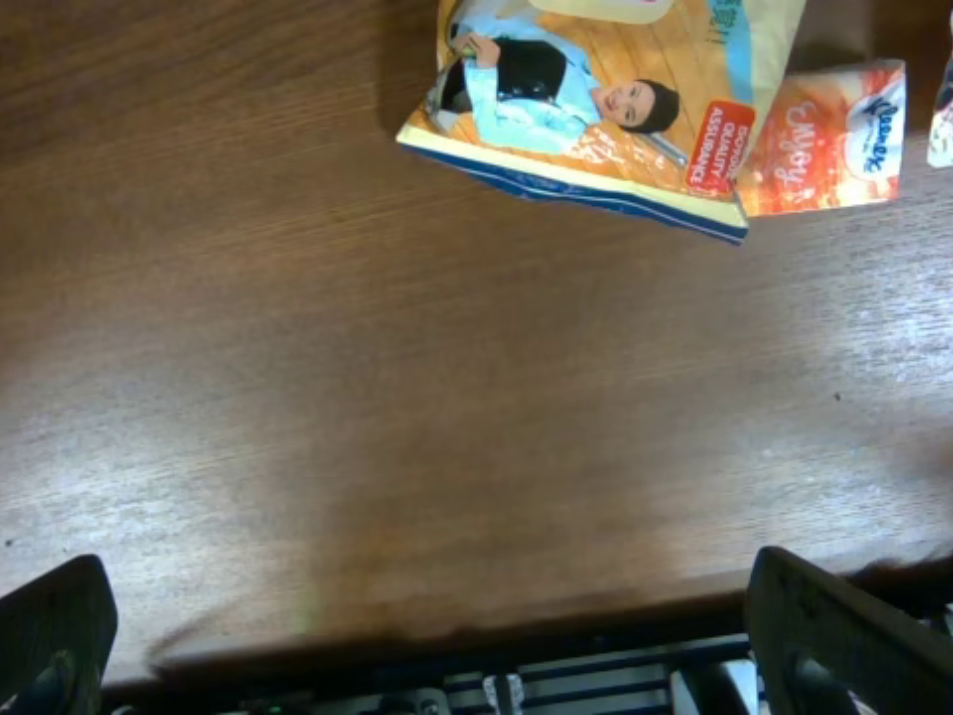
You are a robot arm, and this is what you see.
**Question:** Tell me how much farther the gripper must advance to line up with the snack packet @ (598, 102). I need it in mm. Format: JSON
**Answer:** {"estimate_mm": 162}

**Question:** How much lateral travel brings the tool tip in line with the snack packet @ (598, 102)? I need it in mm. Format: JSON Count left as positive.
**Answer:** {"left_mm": -56}

